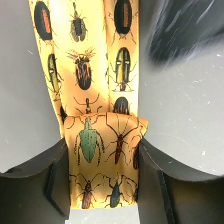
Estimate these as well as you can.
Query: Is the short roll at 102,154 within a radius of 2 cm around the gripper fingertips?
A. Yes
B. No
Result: B
